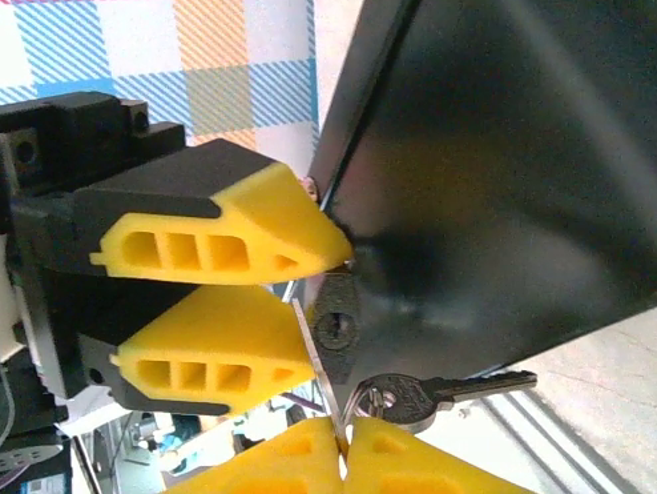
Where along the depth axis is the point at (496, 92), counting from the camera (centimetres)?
It's 8.7 cm away.

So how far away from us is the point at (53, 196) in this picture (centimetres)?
Somewhere near 14.4 cm.

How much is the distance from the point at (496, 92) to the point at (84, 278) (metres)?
roughly 0.134 m

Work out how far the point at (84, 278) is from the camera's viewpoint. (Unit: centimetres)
The point at (84, 278) sits about 16.3 cm away.

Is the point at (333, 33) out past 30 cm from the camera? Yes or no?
Yes

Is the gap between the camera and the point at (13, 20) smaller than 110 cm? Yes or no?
Yes

